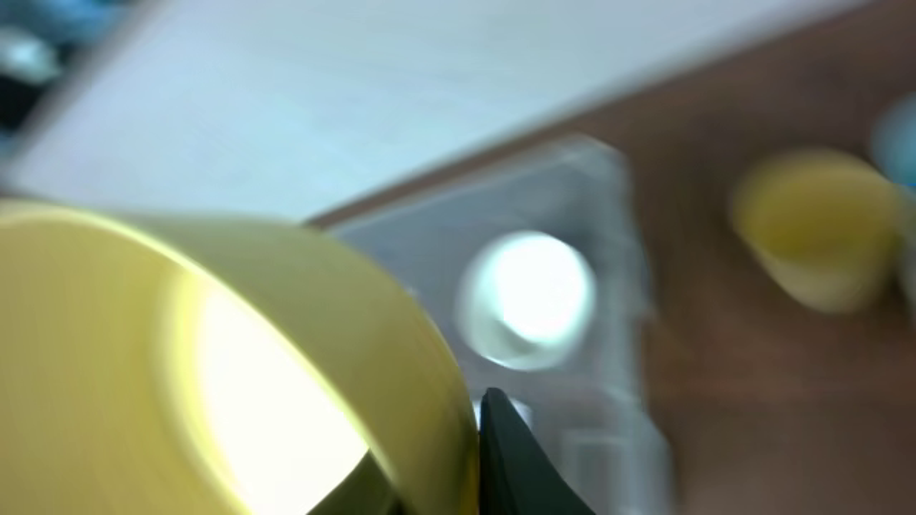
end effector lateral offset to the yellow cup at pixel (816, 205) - 22.4 cm to the right
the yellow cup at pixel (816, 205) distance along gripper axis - 20.3 cm
